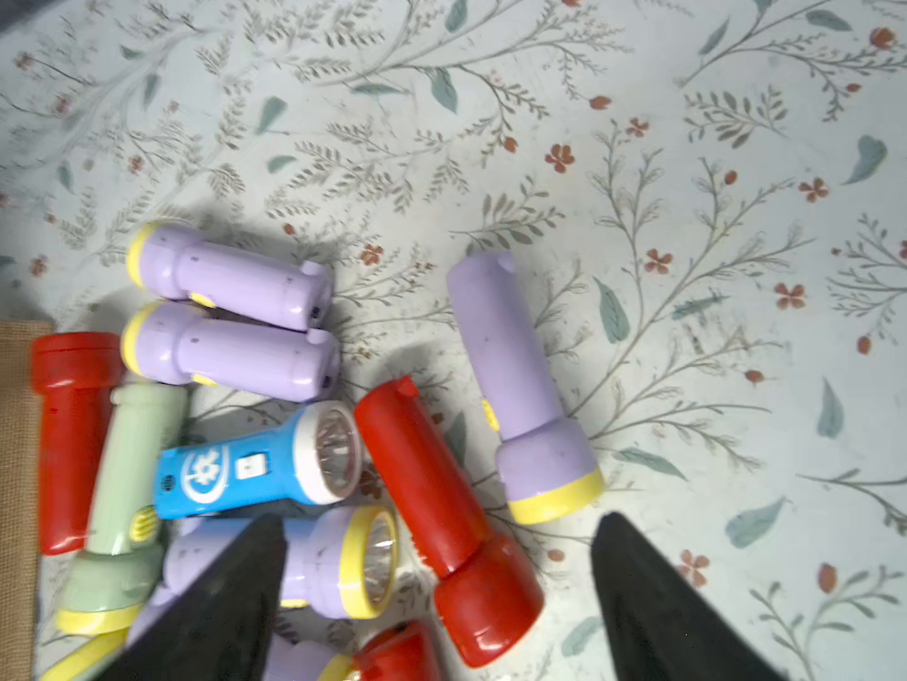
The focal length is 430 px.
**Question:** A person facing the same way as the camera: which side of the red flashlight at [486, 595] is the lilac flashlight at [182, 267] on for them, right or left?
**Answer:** left

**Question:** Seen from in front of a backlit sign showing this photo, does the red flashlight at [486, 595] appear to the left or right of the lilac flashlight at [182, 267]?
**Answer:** right

